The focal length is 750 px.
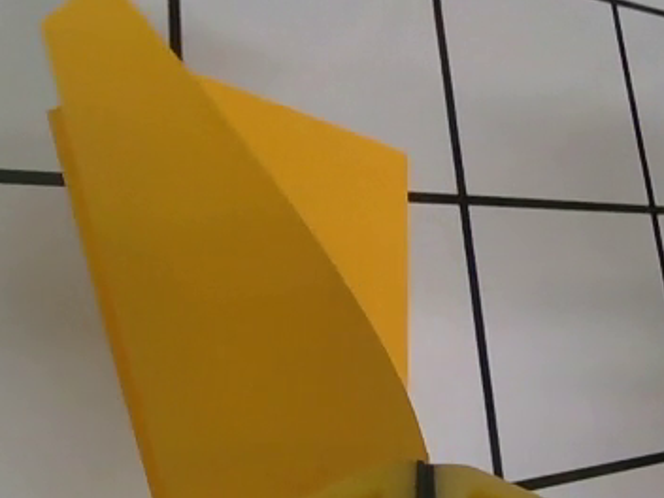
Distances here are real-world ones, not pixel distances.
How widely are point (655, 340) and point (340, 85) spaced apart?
0.530 ft

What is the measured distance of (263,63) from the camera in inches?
9.55

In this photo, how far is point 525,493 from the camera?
8.1 cm

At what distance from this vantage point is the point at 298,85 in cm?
24.6

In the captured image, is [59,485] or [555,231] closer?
[59,485]

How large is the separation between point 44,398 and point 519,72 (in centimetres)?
20.6

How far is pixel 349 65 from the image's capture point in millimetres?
257

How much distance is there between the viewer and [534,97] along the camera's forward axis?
0.292 m

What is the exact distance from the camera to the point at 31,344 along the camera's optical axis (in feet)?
0.644

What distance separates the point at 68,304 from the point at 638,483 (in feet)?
0.681

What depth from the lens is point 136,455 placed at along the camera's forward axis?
0.201 metres

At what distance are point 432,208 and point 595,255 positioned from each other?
3.00 inches

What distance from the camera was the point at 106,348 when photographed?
20.3cm

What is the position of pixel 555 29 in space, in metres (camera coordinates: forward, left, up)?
(0.307, -0.095, 0.094)

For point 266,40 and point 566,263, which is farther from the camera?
point 566,263

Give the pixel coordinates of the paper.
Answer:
[240, 319]

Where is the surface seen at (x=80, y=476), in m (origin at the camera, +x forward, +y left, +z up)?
(0.194, 0.062, -0.056)
